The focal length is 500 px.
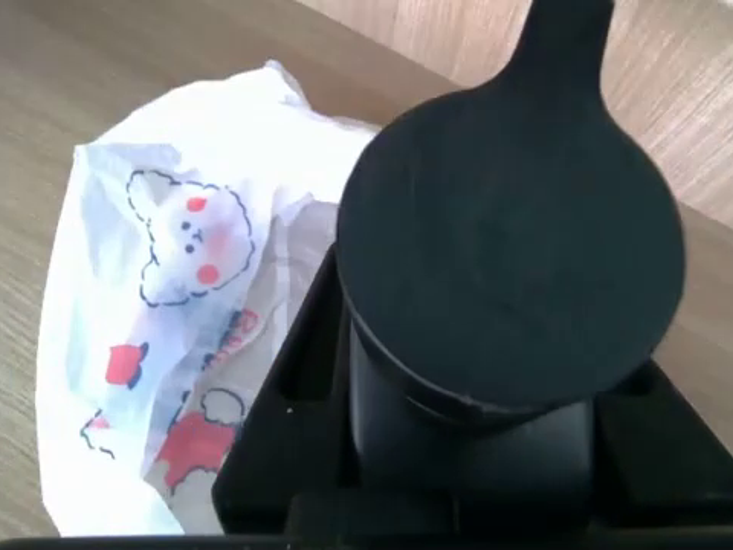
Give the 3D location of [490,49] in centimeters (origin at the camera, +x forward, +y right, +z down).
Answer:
(33.7, 8.6, -15.5)

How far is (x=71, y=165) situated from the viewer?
356 millimetres

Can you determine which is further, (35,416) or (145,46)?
(145,46)

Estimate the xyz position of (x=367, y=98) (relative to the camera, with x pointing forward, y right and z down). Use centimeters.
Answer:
(41.1, 0.1, -14.6)

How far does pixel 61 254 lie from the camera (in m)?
0.28

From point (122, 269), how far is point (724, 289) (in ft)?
1.41

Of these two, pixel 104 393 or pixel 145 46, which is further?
pixel 145 46

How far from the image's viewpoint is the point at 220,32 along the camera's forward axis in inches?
16.45

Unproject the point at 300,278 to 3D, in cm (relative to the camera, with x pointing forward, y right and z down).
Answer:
(35.1, -4.5, 0.3)

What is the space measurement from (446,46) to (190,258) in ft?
0.76

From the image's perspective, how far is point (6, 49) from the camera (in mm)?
389

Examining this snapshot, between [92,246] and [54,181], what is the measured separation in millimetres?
92

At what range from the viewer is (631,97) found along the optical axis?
12.27 inches

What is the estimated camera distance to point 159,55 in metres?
0.40

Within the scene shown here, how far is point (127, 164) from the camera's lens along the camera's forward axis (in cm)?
26.6

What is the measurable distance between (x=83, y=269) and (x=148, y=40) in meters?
0.22

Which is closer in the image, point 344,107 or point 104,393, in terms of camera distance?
point 104,393

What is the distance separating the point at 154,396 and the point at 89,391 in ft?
0.10

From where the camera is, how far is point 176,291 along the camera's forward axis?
1.056 feet

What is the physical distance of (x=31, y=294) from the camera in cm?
31.9

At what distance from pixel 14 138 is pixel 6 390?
0.18 m
